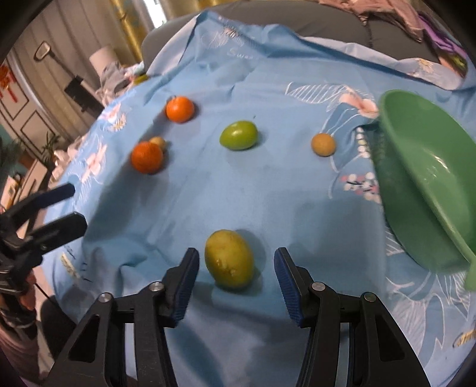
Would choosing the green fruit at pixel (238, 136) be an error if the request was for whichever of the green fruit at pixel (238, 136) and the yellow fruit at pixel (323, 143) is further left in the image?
No
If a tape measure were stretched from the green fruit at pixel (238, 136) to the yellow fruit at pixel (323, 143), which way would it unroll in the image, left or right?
Right
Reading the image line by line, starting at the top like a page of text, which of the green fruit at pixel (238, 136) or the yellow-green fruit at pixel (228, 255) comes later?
The yellow-green fruit
